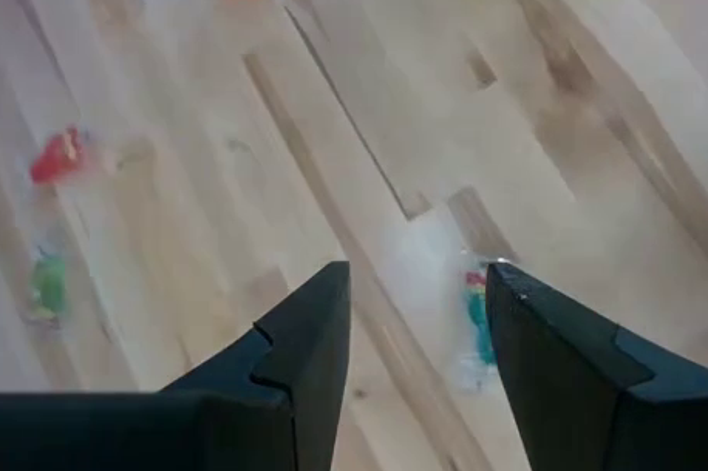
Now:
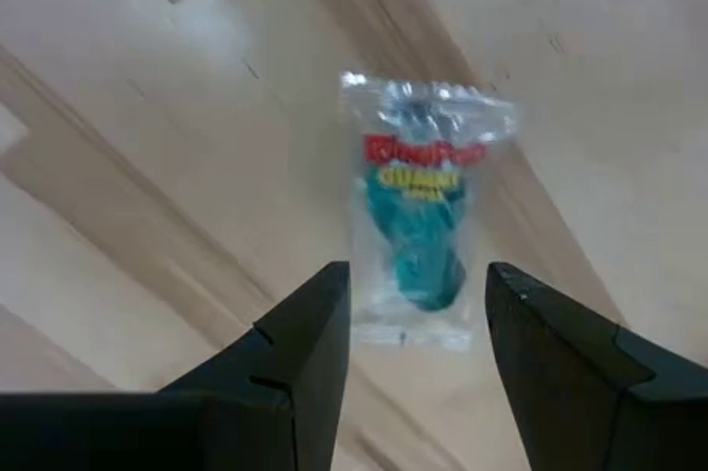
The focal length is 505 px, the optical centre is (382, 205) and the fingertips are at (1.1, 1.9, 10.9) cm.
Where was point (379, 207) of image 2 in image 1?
[472, 304]
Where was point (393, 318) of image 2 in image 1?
[474, 371]
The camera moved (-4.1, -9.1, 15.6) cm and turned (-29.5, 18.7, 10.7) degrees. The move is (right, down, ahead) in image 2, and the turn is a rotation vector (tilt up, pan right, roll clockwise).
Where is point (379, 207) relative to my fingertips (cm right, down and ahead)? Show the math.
In image 1: (472, 304)
Lens distortion: small
Without the rotation = (472, 304) rotated by (29.5, -18.7, -10.7) degrees = (295, 33)
Shift in y = 33 - 207 = -174 px
Pixels from centre = 33 - 205 = -172 px
Depth = (focal length · move down - pixels from centre · move ahead) / shift = (505 · (-9.1) - (-172) · 15.6) / (-174) = (-4595.5 - (-2683.2)) / (-174) = -1912.3 / (-174) = 11.0 cm
Right of the camera = (x - centre x) · depth / focal length = (379 - 382) · 11.0 / 505 = -0.1 cm
Down from the camera = (y - centre y) · depth / focal length = (207 - 205) · 11.0 / 505 = 0.0 cm
From the fingertips = (right, down, depth) - fingertips = (-0.1, 0.0, 11.0) - (1.1, 1.9, 10.9) = (-1.2, -1.9, 0.1) cm
Between the fingers? maybe
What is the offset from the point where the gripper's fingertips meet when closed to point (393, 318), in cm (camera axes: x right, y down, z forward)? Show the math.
In image 1: (474, 371)
Lens distortion: small
Without the rotation = (474, 371) rotated by (29.5, -18.7, -10.7) degrees = (308, 99)
Shift in y = 99 - 318 = -219 px
Pixels from centre = 99 - 205 = -106 px
Depth = (focal length · move down - pixels from centre · move ahead) / shift = (505 · (-9.1) - (-106) · 15.6) / (-219) = (-4595.5 - (-1653.6)) / (-219) = -2941.9 / (-219) = 13.4 cm
Right of the camera = (x - centre x) · depth / focal length = (393 - 382) · 13.4 / 505 = 0.3 cm
Down from the camera = (y - centre y) · depth / focal length = (318 - 205) · 13.4 / 505 = 3.0 cm
From the fingertips = (right, down, depth) - fingertips = (0.3, 3.0, 13.4) - (1.1, 1.9, 10.9) = (-0.8, 1.1, 2.5) cm
Between the fingers? no
